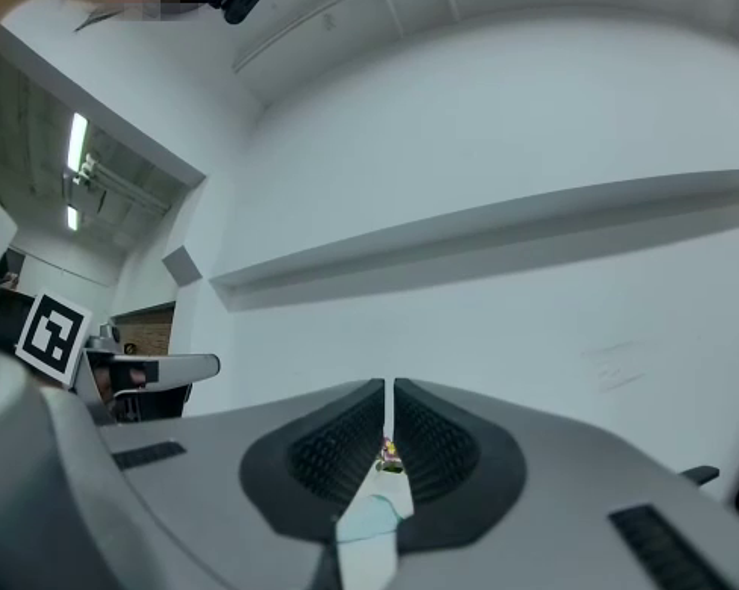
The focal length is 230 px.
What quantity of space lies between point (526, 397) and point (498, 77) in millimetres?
1165

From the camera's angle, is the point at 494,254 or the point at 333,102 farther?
the point at 333,102

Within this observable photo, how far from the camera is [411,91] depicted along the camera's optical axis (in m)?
0.788

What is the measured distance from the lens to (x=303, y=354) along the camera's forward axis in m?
0.908

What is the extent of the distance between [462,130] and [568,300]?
25.24 inches

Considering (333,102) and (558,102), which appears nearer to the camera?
(558,102)

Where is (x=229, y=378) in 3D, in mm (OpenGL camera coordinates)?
(-743, -458, -1113)

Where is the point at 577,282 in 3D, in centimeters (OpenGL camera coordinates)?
(59.8, 2.0, -51.1)

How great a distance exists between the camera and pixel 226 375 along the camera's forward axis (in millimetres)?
1129

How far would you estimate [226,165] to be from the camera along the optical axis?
1340 mm

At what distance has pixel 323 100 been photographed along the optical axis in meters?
1.129

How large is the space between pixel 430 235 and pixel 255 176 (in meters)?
1.147

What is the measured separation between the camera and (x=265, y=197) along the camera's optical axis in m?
1.055

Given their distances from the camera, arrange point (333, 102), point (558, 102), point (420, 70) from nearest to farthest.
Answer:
point (558, 102) → point (420, 70) → point (333, 102)

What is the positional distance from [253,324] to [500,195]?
3.847 ft

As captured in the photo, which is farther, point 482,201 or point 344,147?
point 344,147

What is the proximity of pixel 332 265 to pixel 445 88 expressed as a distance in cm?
91.2

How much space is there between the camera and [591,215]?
0.507 meters

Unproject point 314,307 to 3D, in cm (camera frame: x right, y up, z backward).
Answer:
(-22.6, -5.5, -93.3)

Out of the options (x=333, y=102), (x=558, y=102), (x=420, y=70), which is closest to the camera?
(x=558, y=102)

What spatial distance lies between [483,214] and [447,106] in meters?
0.507

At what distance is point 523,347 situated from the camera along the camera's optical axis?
0.560 m

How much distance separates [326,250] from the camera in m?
0.808
